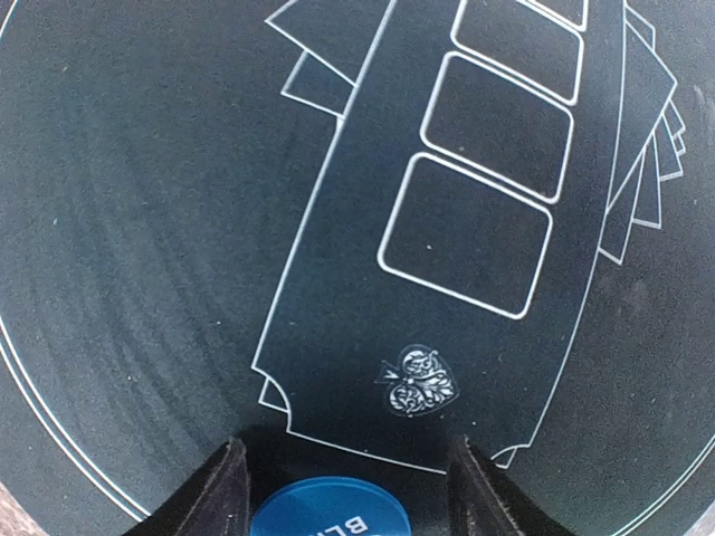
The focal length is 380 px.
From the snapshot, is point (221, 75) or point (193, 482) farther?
point (221, 75)

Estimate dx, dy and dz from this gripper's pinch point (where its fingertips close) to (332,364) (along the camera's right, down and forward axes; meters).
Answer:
(-0.004, -0.027, 0.003)

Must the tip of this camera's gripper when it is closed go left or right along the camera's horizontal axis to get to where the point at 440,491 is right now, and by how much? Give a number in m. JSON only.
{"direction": "right", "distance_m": 0.027}

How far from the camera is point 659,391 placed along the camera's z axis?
0.105 meters

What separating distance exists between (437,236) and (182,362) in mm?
75

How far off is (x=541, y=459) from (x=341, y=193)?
10.2cm

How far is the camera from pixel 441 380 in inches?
3.87

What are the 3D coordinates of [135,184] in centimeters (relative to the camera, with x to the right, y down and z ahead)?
(-5.8, -2.3, 9.2)

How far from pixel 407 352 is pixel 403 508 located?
0.162ft

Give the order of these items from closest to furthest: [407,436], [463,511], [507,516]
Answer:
[507,516] < [463,511] < [407,436]

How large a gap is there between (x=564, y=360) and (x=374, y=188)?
0.251 ft

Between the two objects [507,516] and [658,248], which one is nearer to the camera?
[507,516]

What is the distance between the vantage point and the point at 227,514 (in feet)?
0.240

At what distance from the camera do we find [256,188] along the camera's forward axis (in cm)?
9.4

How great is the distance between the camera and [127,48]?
0.297 feet

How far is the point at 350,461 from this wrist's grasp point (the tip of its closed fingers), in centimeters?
0.3

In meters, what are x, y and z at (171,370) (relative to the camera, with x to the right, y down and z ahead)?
(-0.047, 0.027, 0.093)

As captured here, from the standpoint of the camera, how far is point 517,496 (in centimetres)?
6.3

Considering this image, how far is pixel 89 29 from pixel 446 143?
0.121 meters

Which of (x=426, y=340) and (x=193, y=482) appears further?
(x=426, y=340)

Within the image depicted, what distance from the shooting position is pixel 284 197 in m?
0.095

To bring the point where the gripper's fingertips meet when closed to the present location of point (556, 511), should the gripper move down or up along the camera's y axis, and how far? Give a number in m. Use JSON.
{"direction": "down", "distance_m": 0.034}

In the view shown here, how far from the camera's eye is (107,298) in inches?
3.59

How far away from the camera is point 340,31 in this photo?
9.5 cm

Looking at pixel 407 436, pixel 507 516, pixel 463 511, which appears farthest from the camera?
pixel 407 436

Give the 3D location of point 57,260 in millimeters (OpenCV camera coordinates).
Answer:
(-85, -2, 90)

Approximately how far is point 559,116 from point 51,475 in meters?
0.204
